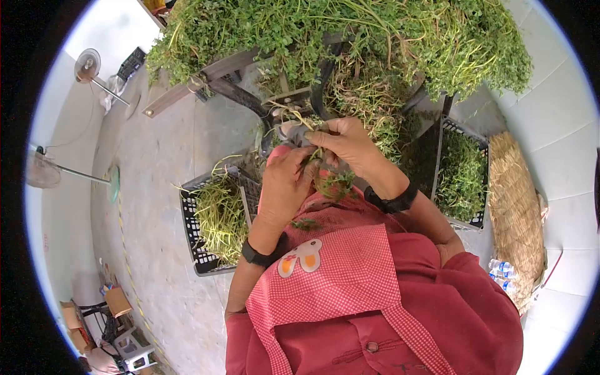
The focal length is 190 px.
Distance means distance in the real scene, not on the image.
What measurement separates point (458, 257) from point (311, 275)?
0.734 feet

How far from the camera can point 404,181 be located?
0.28 meters

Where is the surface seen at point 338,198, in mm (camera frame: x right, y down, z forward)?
(42, 16, 399)

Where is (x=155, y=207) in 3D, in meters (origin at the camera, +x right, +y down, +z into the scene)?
(-1.238, 0.121, 1.081)

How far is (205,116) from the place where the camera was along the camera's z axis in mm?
1184

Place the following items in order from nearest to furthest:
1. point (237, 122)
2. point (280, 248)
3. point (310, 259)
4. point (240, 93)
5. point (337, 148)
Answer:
1. point (310, 259)
2. point (337, 148)
3. point (280, 248)
4. point (240, 93)
5. point (237, 122)

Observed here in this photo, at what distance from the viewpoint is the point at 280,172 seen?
0.849 feet

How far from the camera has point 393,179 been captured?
270 millimetres

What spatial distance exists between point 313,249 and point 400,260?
115mm

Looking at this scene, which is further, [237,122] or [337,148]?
[237,122]

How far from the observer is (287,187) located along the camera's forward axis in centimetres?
26.0

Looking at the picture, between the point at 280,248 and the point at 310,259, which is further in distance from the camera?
the point at 280,248

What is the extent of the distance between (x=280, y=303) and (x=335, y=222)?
18.0 cm

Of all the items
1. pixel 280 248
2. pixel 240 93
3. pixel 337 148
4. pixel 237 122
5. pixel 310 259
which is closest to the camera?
pixel 310 259

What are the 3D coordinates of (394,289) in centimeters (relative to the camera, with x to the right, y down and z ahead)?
(8.6, 10.9, 18.2)

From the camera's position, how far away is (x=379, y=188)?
29.2cm

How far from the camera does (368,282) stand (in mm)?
196

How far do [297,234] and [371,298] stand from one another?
191mm

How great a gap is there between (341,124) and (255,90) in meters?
1.16

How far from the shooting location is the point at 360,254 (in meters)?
0.23

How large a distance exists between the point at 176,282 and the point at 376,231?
4.654 ft

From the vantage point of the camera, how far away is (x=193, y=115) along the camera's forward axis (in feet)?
3.97

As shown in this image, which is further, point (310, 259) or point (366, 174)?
point (366, 174)
